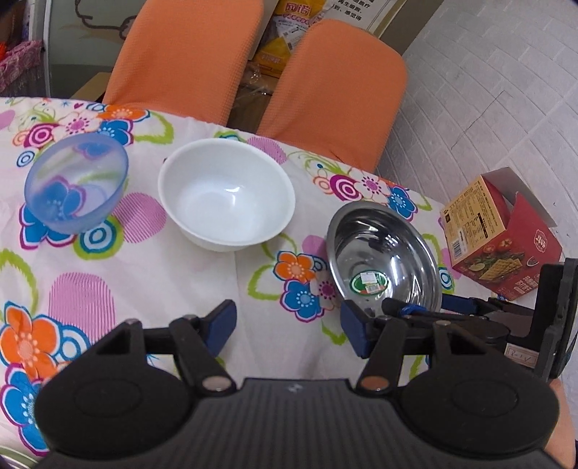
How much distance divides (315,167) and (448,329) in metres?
0.298

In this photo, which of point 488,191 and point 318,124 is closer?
point 488,191

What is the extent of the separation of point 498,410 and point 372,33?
131.1cm

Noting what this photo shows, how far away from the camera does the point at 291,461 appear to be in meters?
0.037

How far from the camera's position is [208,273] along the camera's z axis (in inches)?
8.44

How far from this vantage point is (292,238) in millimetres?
272

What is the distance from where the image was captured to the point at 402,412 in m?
0.048

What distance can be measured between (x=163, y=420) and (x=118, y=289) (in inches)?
6.72

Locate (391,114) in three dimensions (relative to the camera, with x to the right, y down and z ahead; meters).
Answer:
(0.284, -0.386, 0.730)

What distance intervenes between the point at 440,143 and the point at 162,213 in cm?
80.8

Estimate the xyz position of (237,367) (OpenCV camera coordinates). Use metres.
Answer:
(-0.046, 0.097, 0.185)

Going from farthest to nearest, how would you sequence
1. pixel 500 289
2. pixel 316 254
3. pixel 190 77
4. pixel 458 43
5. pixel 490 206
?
pixel 458 43
pixel 190 77
pixel 500 289
pixel 490 206
pixel 316 254

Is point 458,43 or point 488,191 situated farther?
point 458,43

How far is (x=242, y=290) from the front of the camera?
22.0 cm

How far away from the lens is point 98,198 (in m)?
0.199

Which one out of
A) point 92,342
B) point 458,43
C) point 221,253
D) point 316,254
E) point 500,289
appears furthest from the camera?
point 458,43

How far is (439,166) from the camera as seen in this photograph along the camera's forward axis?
71.8cm

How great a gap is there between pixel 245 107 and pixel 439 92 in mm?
688

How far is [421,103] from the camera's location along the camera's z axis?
81.7 centimetres

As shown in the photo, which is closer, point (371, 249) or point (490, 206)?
point (371, 249)

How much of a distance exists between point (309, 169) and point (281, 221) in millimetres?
148

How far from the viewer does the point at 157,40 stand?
0.485 metres

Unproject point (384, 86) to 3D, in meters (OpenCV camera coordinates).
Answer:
(0.255, -0.457, 0.676)
